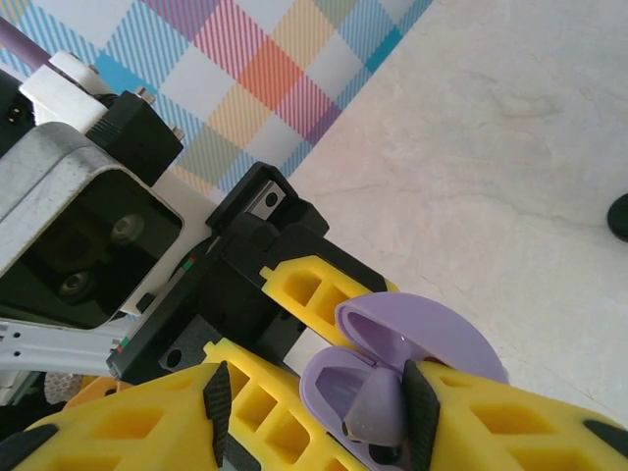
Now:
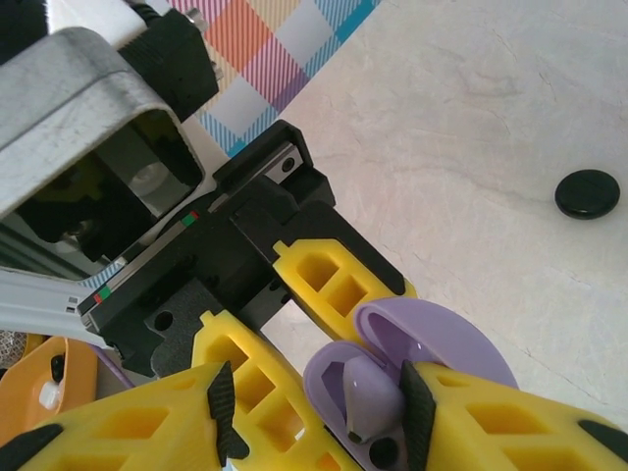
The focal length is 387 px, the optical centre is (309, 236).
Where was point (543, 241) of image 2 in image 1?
[596, 270]
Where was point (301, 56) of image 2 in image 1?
[331, 91]
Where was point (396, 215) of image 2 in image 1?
[434, 245]
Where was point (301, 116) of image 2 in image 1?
[335, 148]
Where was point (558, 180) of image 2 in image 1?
[610, 202]
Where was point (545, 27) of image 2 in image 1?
[582, 42]
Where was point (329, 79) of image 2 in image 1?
[360, 111]
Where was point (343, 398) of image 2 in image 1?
moved
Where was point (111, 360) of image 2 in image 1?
hidden
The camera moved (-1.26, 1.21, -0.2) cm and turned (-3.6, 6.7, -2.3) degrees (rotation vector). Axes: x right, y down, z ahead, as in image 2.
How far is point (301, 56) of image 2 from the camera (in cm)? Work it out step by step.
Same point in image 1: (331, 91)
Lens distortion: small
With the camera's turn undone = (331, 91) rotated by (3.6, -6.7, 2.3) degrees = (292, 63)
Parallax in x = 292 - 301 = -9 px, too small to triangulate
Depth by eye ≈ 70.6 cm
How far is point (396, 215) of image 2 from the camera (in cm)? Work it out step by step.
Same point in image 1: (434, 245)
Lens distortion: small
With the camera's turn undone = (434, 245) rotated by (3.6, -6.7, 2.3) degrees = (386, 225)
Parallax in x = 386 - 396 = -10 px
Pixels from centre = 386 - 309 = 77 px
Depth = (focal length × move right - pixels from centre × move ahead) / parallax = (387 × (-1.26) - 77 × (-0.2)) / (-10) = (-487.62 - (-15.4)) / (-10) = -472.22 / (-10) = 47.2 cm
